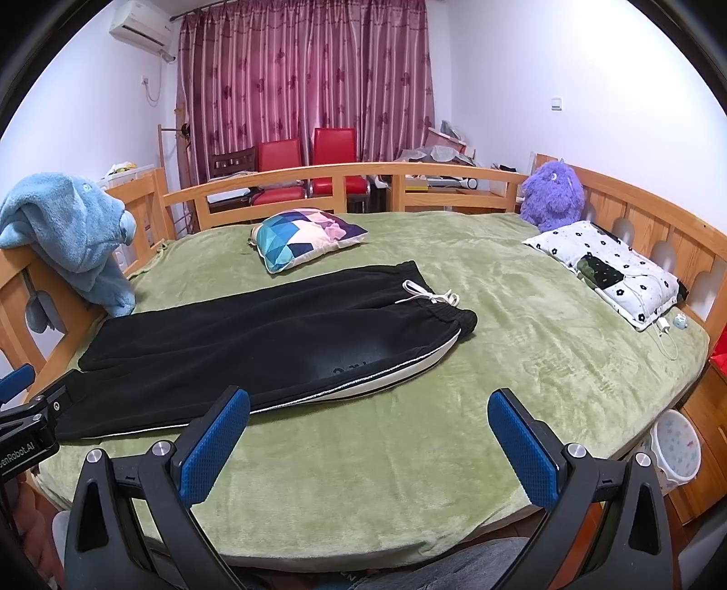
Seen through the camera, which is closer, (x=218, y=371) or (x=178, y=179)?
(x=218, y=371)

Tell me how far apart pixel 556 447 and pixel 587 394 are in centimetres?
49.5

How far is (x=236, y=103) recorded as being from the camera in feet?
5.774

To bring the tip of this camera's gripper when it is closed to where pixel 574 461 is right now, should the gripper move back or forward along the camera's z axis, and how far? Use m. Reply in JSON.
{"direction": "back", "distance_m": 0.069}

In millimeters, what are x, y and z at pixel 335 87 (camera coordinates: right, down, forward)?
(-299, -1936, 1876)

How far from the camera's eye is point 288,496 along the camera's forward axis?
0.289 metres

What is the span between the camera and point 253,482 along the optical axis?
0.300 metres

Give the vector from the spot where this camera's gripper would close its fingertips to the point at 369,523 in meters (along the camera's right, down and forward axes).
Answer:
(-0.001, 0.220, 0.135)

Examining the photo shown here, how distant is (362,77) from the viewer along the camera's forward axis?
1.868m

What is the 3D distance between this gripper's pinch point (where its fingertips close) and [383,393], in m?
0.327

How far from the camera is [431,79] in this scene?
1.964 m

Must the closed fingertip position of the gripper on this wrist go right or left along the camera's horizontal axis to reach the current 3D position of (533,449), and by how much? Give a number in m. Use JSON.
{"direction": "right", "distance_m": 0.054}

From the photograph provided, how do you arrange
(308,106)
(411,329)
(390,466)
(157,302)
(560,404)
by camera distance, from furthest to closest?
(308,106), (157,302), (411,329), (560,404), (390,466)

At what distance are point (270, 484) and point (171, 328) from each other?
46.3cm

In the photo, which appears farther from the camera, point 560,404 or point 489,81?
point 489,81

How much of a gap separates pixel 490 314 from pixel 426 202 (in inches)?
33.61

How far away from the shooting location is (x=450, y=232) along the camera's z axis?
3.629 feet

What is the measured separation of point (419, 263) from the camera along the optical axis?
0.847 meters

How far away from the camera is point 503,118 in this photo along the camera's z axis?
4.942ft

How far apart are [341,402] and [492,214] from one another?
1.305 m

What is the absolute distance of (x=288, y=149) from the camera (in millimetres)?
2023

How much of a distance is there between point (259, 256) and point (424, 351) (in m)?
0.705

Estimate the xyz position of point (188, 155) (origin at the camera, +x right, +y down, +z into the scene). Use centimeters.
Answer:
(-170.6, -145.0, 194.1)

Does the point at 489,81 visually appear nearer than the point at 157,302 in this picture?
No

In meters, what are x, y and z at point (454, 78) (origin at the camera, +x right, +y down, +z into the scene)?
(0.818, -2.226, 1.932)

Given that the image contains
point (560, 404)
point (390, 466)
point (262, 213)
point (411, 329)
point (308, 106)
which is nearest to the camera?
point (390, 466)

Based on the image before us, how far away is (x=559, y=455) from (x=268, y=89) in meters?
2.752
